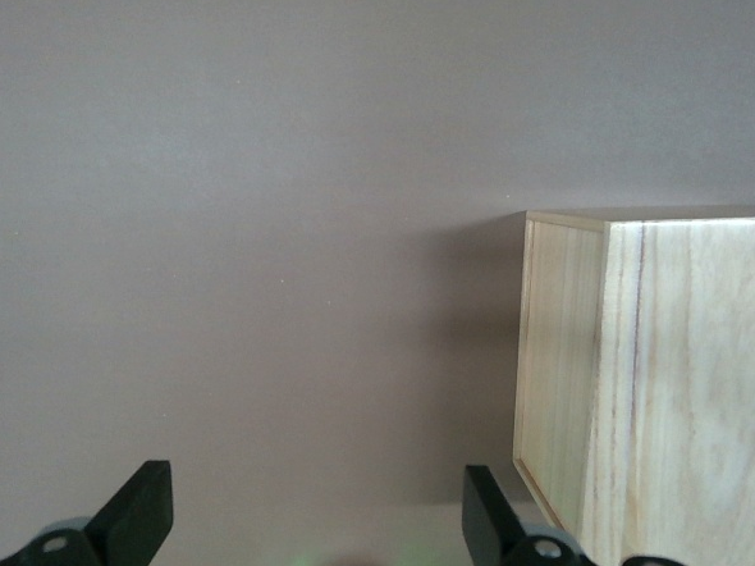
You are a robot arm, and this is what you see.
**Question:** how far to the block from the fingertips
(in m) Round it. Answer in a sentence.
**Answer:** From the end effector fingertips to the block it is 0.40 meters.

